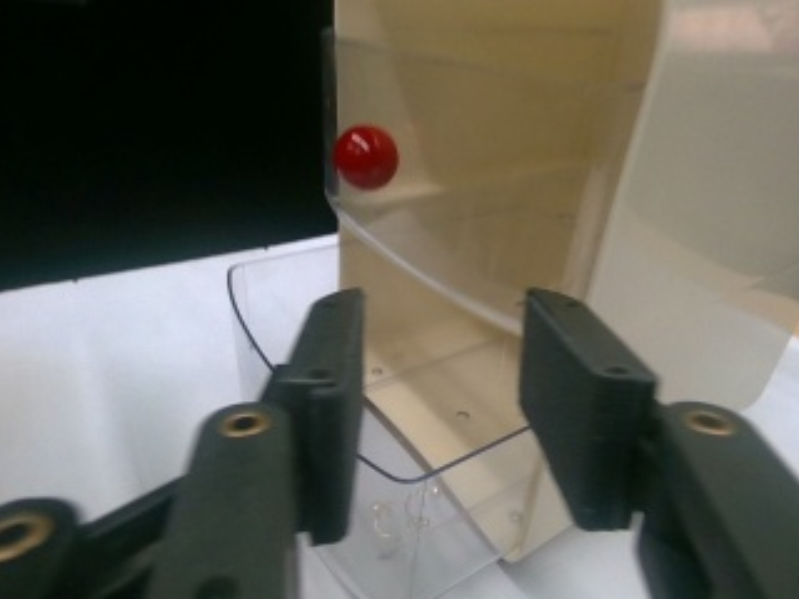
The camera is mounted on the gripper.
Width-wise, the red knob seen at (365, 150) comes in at 1.7 centimeters.
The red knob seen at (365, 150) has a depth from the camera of 13.9 centimeters.
